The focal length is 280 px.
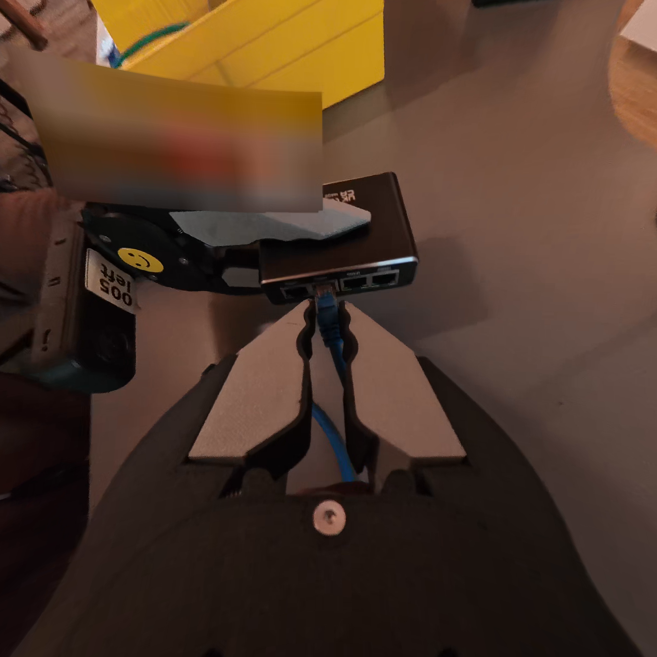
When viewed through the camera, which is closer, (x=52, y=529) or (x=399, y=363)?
(x=399, y=363)

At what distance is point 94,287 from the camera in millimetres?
157

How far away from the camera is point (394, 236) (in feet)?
0.468

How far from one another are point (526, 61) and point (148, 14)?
413 millimetres

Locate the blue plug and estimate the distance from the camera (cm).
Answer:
(327, 306), 14.0 cm

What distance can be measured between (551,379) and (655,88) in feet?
0.435

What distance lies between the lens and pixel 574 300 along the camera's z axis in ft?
0.546

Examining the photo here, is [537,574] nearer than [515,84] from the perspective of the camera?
Yes

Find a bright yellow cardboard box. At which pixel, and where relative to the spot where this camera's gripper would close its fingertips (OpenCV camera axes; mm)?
(270, 46), offset (-46, -213, 69)

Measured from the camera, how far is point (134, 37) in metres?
0.336

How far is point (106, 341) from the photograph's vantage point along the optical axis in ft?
0.501

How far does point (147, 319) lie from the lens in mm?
271

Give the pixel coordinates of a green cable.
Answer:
(153,37)

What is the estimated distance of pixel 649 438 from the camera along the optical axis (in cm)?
13.9

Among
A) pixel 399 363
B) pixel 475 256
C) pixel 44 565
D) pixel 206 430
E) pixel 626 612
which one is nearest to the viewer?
pixel 206 430

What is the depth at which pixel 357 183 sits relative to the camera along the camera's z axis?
0.161 meters

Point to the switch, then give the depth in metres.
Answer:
[359,248], 0.142 metres

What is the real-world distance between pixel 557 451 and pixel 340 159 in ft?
0.892

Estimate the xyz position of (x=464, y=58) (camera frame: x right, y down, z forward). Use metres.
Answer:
(0.122, -0.242, 0.247)

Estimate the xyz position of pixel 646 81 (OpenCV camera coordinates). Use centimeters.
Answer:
(12.4, -9.6, 10.7)
